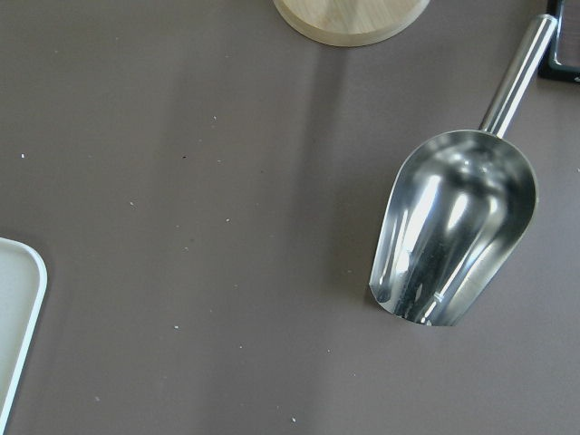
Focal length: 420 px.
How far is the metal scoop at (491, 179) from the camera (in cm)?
28.7
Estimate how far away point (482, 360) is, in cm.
31.5
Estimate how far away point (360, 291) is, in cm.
33.1
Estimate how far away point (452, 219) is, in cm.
30.8
